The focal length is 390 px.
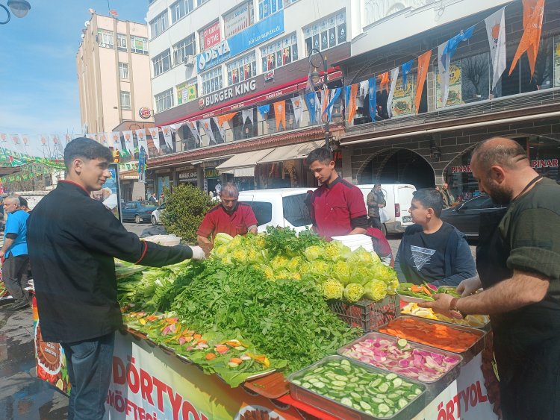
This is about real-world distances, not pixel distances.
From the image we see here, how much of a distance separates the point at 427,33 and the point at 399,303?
1583 cm

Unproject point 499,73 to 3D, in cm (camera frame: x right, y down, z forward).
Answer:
(634, -394, 1112)

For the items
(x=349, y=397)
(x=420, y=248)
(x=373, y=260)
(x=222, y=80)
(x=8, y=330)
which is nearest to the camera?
(x=349, y=397)

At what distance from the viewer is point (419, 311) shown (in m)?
2.82

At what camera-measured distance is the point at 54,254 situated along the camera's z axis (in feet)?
7.75

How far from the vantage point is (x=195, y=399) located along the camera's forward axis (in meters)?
2.33

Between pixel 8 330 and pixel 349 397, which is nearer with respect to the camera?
pixel 349 397

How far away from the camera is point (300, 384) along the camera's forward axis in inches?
72.8

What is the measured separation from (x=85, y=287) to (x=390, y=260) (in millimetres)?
3423

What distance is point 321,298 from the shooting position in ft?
8.02

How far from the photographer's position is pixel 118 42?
164 feet

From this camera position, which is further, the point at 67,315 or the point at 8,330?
the point at 8,330

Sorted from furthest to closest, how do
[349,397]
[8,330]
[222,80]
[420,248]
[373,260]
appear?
[222,80] > [8,330] > [420,248] > [373,260] > [349,397]

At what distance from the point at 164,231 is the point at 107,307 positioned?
6.80 metres

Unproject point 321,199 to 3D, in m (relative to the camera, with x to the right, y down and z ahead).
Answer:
(0.47, -0.12, 4.34)

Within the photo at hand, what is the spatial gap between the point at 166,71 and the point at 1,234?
87.5 ft

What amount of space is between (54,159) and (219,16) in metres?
15.8

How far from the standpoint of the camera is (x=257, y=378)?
2021 millimetres

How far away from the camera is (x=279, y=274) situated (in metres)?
2.88

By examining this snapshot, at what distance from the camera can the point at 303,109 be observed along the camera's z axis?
20750 mm

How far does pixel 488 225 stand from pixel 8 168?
19812mm

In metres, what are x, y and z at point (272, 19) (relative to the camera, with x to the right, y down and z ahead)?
(-0.44, -11.77, 23.81)

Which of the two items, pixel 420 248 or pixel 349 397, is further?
pixel 420 248
